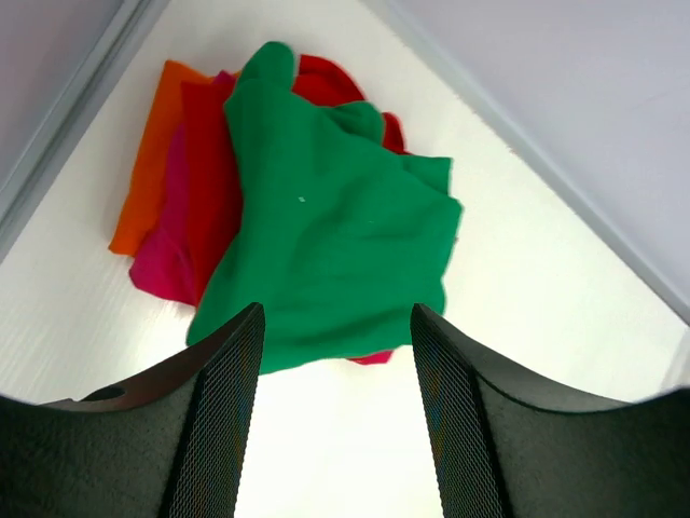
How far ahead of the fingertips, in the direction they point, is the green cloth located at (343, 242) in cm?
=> 12
